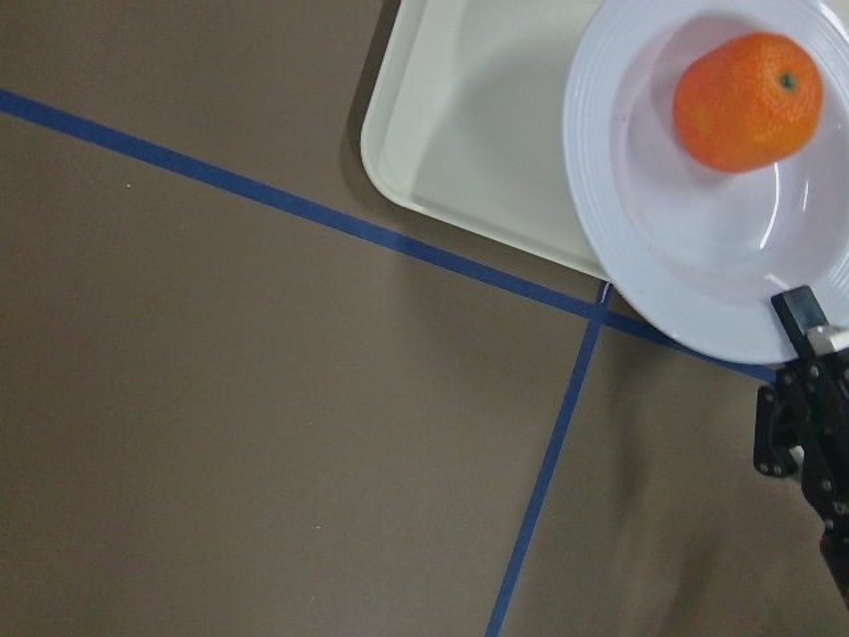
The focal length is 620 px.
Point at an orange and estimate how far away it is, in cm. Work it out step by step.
Pixel: (747, 106)
Opposite edges: (720, 47), (776, 160)
Apparent size = √((776 − 720)² + (160 − 47)²) = 126 px
Real size ≈ 6.5 cm
Distance from the camera = focal length × real size ÷ apparent size = 620 × 6.5 ÷ 126 = 32.0 cm
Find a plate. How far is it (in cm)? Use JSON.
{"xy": [697, 244], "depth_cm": 34.5}
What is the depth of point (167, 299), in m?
0.326
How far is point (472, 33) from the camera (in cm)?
35.9
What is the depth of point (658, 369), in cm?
42.8
